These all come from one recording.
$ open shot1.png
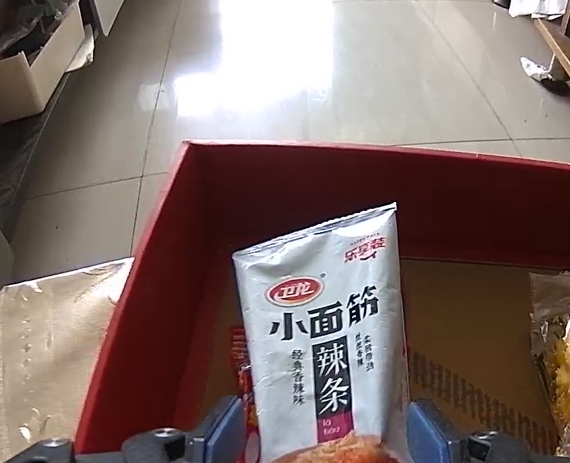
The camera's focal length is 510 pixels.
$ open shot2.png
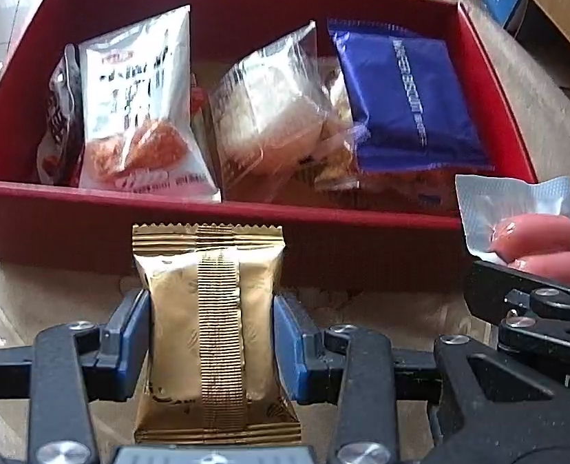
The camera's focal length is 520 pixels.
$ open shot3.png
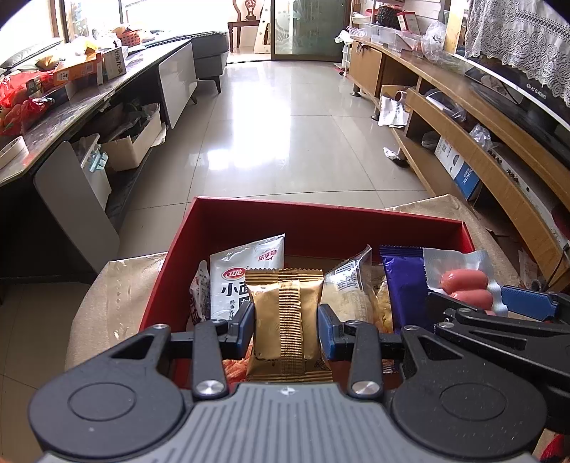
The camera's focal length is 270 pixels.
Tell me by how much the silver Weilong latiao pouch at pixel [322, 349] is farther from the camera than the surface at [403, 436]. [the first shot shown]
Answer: by 1.0 inches
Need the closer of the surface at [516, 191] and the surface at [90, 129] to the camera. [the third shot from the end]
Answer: It looks like the surface at [516, 191] is nearer.
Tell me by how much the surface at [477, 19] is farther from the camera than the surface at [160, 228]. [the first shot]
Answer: The surface at [477, 19] sits 32.7 inches further back.
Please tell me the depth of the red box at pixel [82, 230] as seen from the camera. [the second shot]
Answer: That's 8.2 inches.
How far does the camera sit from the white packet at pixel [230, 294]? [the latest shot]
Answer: Maybe 7.8 inches.
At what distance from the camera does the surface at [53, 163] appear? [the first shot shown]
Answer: The camera is 30.7 inches from the surface at [53, 163].
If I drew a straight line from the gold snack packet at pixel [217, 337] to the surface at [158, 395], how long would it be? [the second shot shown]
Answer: Just about 0.9 inches.
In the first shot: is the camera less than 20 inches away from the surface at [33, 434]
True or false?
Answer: True
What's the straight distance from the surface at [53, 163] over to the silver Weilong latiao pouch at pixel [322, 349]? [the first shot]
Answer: Looks like 29.2 inches.
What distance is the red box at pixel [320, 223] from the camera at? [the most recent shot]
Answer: 9.8 inches from the camera.
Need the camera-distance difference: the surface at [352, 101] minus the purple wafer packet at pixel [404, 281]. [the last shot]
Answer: 42.9 inches farther.
